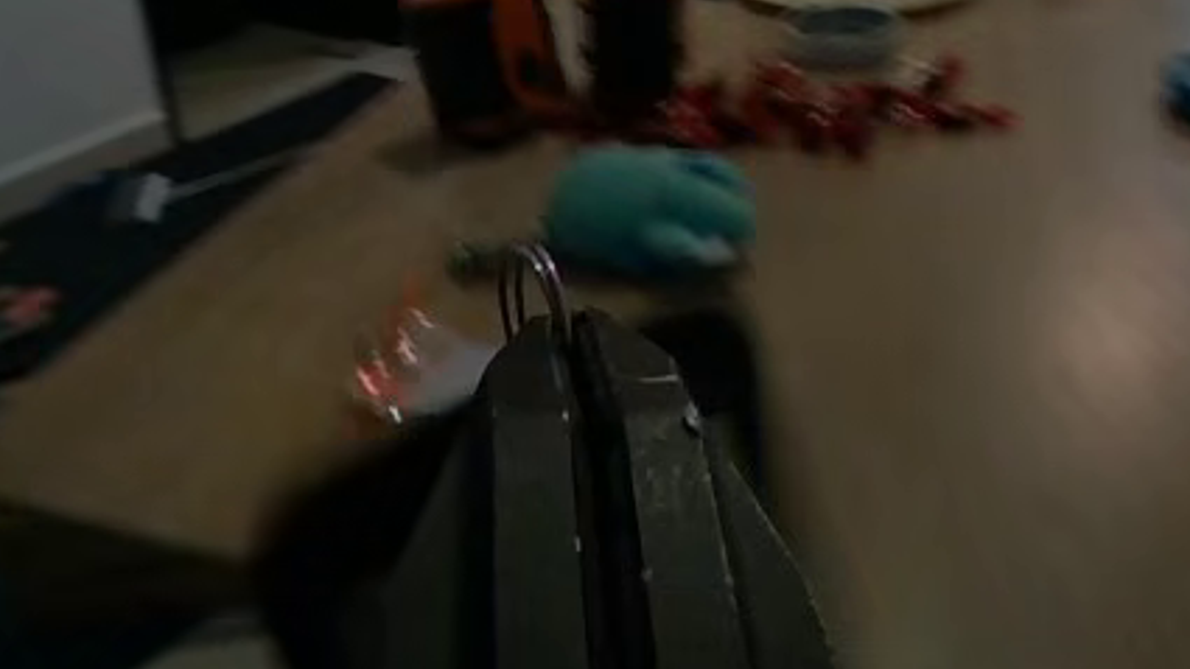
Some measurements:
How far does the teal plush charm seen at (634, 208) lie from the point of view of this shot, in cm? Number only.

52.4

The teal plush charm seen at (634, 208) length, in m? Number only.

0.096

